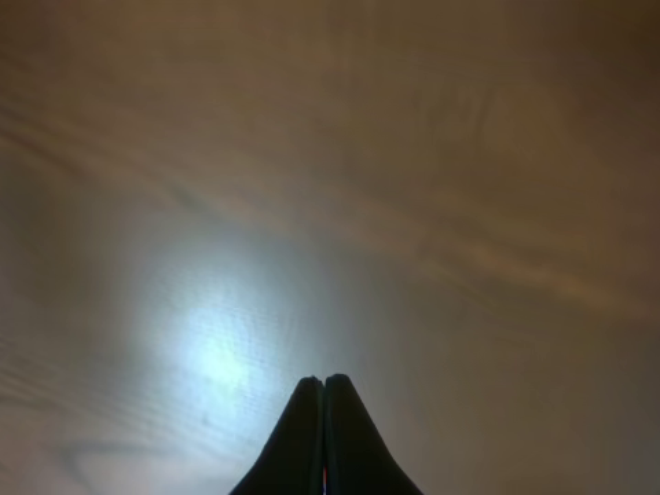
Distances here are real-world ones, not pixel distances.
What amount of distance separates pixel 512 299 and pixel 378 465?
9.61 inches

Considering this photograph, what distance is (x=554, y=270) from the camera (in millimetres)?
273

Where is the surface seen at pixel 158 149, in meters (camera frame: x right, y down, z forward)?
(-0.115, -0.066, 0.294)

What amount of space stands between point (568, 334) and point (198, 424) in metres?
0.259

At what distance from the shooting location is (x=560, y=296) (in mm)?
275

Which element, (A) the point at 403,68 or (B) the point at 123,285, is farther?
(B) the point at 123,285

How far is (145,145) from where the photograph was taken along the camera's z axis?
29.5cm

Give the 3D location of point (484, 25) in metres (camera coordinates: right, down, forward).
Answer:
(0.089, -0.127, 0.256)

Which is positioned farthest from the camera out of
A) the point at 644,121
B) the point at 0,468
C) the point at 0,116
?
the point at 0,468

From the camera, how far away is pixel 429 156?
0.272 m

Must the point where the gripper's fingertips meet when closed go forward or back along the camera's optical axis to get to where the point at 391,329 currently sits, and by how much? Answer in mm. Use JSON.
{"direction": "forward", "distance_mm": 198}

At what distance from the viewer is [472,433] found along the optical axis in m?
0.296

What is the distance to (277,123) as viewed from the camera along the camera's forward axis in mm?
281

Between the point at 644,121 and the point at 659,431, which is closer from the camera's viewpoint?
the point at 644,121

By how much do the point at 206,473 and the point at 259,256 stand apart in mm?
172

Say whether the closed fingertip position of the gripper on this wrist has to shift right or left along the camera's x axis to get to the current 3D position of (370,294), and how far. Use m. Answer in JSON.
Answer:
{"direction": "right", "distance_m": 0.029}

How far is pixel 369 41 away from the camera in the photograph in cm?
26.6

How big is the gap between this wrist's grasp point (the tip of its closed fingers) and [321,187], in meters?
0.202

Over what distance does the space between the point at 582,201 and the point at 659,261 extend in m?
0.057

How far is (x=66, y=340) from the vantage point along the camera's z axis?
0.328 metres

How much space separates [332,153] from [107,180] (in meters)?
0.157

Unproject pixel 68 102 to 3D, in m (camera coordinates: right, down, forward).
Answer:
(-0.179, -0.099, 0.298)

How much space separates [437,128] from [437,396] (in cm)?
17.2

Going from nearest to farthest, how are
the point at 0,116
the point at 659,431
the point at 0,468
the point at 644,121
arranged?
the point at 644,121, the point at 659,431, the point at 0,116, the point at 0,468

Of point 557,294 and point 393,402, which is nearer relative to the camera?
point 557,294

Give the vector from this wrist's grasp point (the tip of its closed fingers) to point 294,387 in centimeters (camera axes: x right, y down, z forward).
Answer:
(-2.2, 6.2, 21.4)

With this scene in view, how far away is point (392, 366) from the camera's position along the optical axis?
0.972ft
